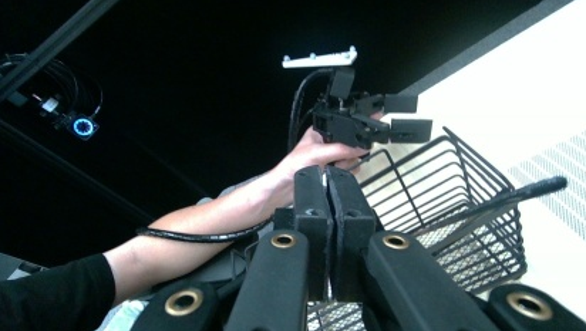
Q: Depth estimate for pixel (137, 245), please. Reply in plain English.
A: Pixel (137, 245) sits about 16.8 inches away.
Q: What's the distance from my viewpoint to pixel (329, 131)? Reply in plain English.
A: Maybe 13.5 inches.
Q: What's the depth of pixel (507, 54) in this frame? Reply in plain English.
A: 17.3 inches, roughly.
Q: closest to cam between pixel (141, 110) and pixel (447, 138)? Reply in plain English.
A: That would be pixel (447, 138).
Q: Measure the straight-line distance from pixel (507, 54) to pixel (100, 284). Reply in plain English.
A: 24.8 inches
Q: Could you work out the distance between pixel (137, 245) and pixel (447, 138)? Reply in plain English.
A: 16.0 inches
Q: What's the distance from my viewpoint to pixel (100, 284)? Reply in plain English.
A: 15.1 inches.
